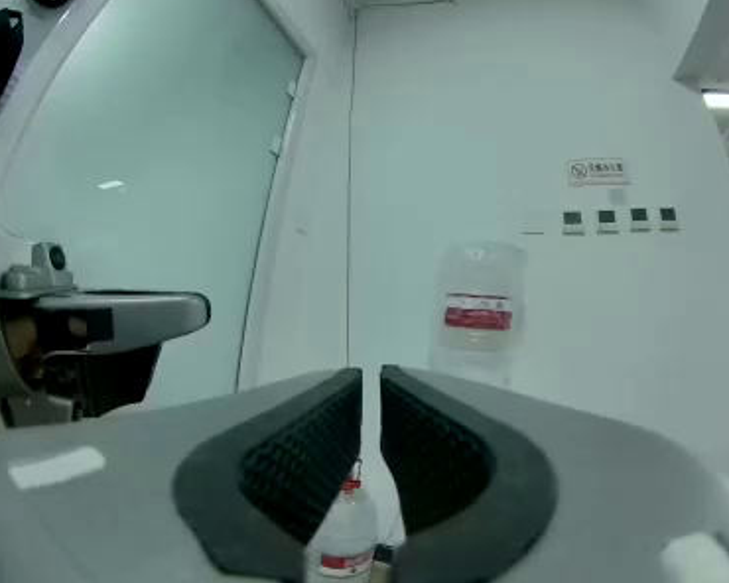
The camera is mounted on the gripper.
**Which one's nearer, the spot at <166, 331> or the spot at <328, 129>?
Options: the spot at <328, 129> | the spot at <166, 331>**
the spot at <166, 331>

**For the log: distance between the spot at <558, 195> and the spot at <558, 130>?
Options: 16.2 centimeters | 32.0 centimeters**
32.0 centimeters

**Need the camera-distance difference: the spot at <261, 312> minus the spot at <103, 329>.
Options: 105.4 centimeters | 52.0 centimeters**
105.4 centimeters

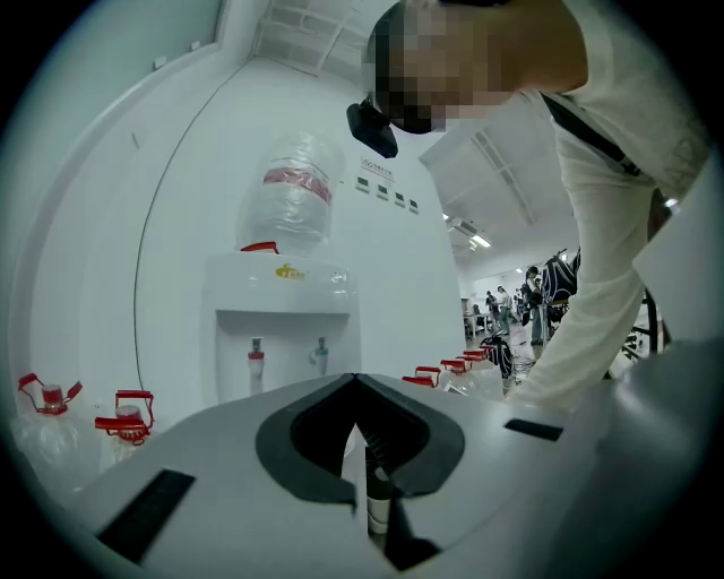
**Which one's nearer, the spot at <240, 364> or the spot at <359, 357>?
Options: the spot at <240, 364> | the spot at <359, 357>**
the spot at <240, 364>

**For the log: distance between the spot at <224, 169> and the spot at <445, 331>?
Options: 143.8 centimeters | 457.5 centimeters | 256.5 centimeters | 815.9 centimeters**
143.8 centimeters

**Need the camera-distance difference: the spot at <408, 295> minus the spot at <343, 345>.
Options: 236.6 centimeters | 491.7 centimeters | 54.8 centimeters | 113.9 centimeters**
54.8 centimeters

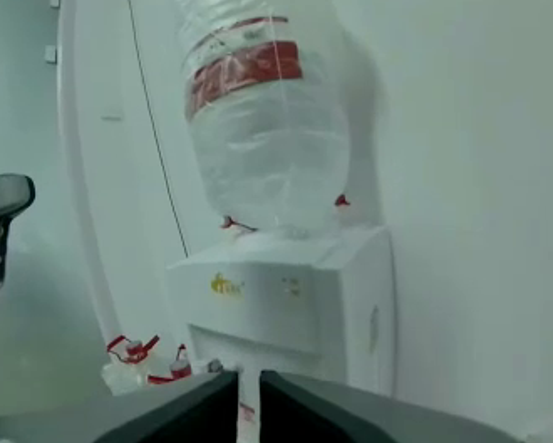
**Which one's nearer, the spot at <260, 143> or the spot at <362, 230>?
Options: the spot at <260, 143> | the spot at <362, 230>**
the spot at <260, 143>

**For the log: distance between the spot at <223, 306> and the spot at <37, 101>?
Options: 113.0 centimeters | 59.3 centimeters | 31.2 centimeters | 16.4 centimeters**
113.0 centimeters

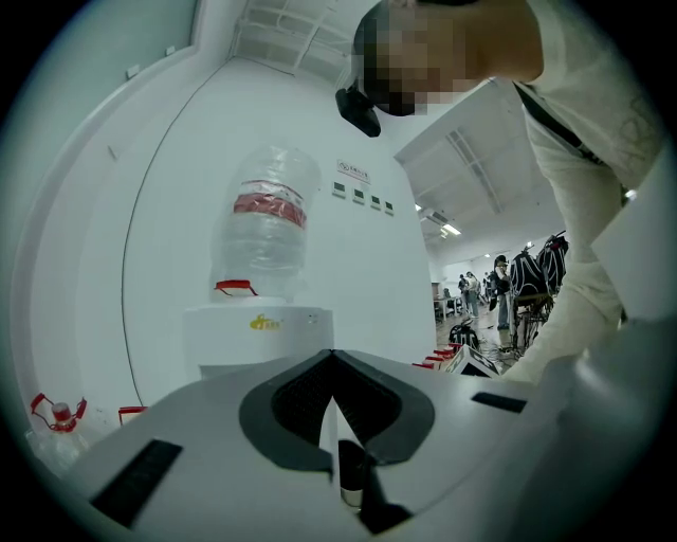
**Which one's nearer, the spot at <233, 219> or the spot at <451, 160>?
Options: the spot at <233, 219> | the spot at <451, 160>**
the spot at <233, 219>

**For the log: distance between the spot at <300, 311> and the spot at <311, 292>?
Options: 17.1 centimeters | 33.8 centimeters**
33.8 centimeters

